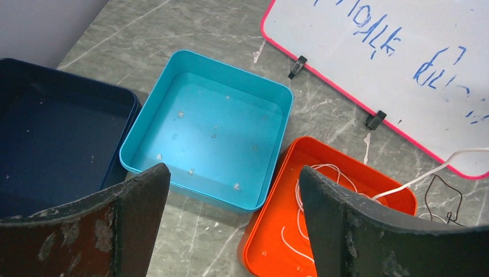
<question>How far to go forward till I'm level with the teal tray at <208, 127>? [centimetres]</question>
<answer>17</answer>
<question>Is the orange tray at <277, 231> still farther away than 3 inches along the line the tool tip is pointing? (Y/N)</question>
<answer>N.</answer>
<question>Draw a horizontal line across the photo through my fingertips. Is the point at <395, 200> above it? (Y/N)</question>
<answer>N.</answer>
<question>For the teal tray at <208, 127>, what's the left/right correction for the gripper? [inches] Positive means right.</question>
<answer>-2</answer>
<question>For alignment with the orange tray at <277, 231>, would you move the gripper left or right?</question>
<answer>right</answer>
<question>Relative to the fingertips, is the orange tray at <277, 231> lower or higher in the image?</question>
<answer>Lower.</answer>
